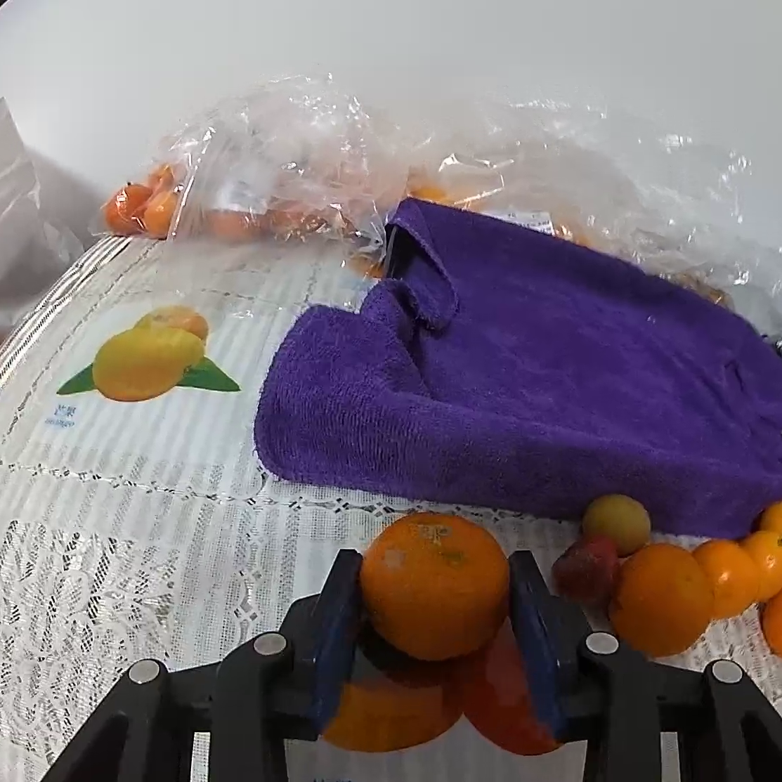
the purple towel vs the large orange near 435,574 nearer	the large orange
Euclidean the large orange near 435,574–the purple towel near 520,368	13.6 cm
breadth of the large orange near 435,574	3.6 cm
